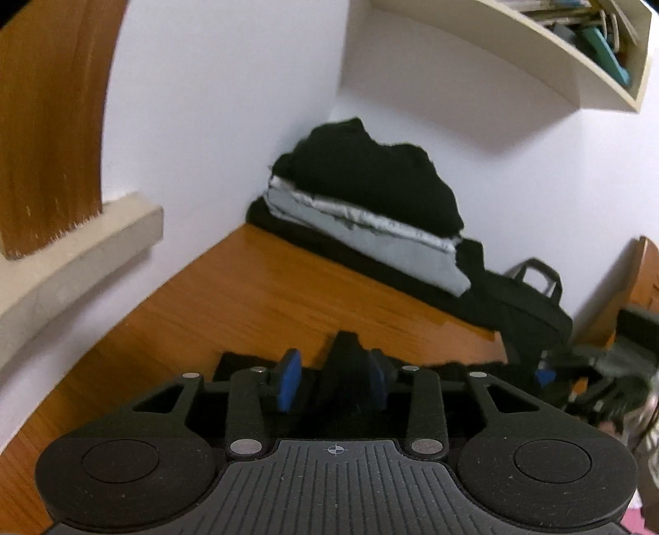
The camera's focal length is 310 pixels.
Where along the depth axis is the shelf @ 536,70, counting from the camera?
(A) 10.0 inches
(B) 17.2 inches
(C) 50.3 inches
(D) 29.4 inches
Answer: (B) 17.2 inches
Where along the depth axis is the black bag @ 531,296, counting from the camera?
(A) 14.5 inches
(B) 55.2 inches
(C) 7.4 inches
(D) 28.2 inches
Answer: (D) 28.2 inches
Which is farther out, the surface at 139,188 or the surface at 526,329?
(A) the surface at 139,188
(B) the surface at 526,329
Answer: (B) the surface at 526,329
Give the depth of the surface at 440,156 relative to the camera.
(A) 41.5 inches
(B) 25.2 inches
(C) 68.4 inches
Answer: (B) 25.2 inches
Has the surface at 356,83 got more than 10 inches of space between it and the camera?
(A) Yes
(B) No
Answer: (A) Yes
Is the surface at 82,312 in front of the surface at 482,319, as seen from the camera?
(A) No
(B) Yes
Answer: (B) Yes
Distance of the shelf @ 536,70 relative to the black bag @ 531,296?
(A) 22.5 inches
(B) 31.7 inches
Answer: (A) 22.5 inches
